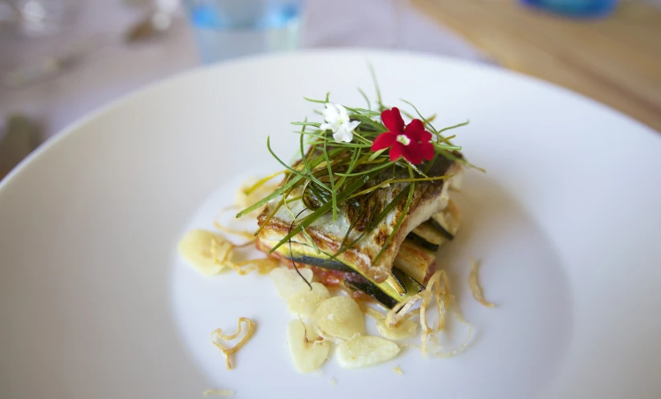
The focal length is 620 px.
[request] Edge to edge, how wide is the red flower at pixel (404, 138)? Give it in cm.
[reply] 2.6 centimeters
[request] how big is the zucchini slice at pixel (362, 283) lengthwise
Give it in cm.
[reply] 6.2 centimeters
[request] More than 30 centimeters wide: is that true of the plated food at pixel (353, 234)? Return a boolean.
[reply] false
